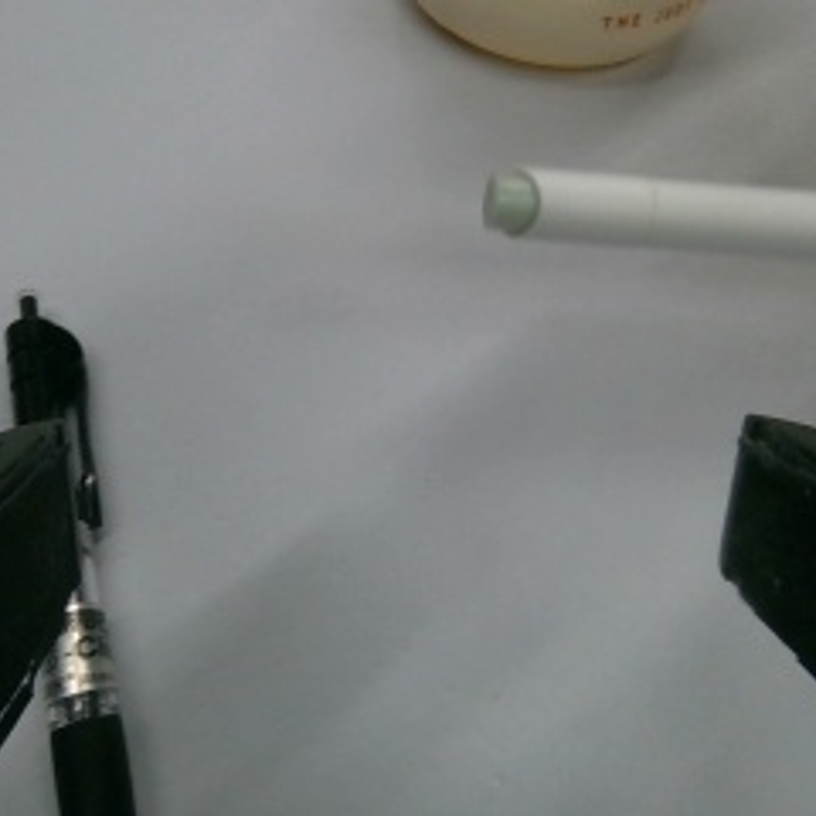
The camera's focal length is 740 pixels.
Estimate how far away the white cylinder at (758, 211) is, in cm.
12.5
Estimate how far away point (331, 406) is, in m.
0.166
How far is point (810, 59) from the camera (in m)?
0.243
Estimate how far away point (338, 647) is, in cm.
13.9
